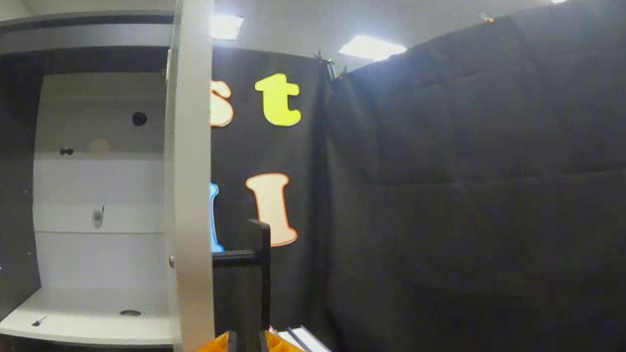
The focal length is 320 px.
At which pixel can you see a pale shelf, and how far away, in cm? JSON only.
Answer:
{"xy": [81, 320], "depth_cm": 12.1}

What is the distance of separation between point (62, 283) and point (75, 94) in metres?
0.16

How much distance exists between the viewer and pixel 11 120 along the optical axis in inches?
5.00

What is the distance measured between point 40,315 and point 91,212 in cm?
9.2

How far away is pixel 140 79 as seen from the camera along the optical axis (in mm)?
212

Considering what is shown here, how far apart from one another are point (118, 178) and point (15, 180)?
7.4 cm

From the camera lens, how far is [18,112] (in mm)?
135

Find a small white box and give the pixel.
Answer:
[311, 343]

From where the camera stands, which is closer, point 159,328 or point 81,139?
point 159,328

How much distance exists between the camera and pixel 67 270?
16.6 cm

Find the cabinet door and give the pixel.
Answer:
(192, 155)

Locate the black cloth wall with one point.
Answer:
[496,224]

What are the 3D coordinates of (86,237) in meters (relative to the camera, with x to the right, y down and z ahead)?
(-0.152, 0.047, 0.177)

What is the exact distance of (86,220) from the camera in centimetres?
17.9

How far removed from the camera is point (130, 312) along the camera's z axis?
145mm

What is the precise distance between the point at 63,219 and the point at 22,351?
0.11 metres

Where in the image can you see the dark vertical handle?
(257, 294)

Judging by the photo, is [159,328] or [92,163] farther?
[92,163]

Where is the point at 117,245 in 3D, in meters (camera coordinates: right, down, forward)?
(-0.131, 0.054, 0.186)

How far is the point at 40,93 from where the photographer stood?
16.9 centimetres

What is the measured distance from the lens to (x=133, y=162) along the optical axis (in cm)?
20.1
